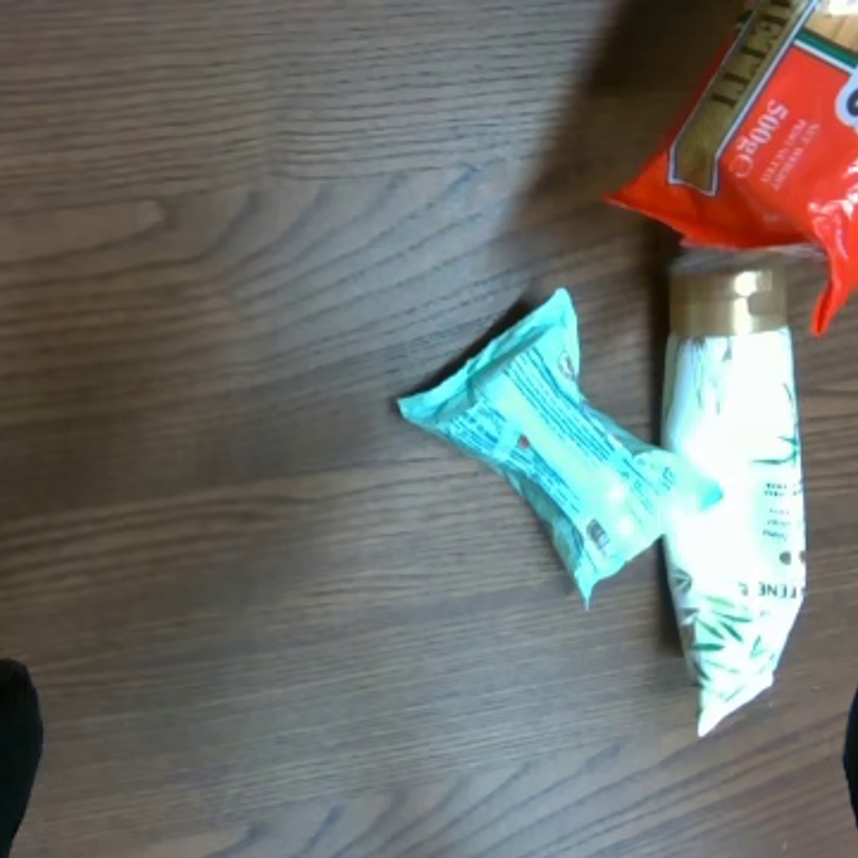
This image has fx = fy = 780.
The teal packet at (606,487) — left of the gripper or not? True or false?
false
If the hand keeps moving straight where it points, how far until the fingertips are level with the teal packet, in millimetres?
214 millimetres
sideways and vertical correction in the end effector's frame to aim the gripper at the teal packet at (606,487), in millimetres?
right: 74 millimetres; down: 94 millimetres
